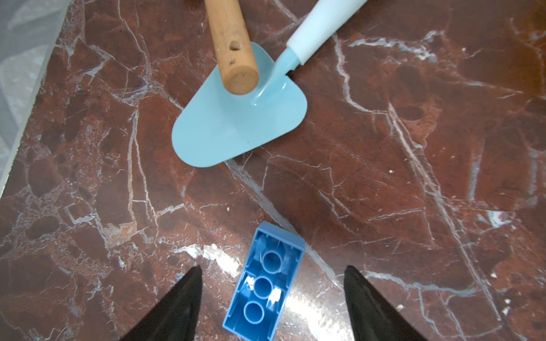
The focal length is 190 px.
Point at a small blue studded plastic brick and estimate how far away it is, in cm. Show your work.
Location: (277, 247)
Opposite edges: (240, 275), (289, 293)
Apparent span = √((289 − 240)² + (293 − 275)²) = 52 px
Real span ≈ 3.2 cm
Depth = focal length × real span ÷ apparent span = 190 × 3.2 ÷ 52 = 11.7 cm
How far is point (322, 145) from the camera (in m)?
0.135
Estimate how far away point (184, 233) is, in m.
0.151
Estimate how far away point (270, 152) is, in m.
0.141
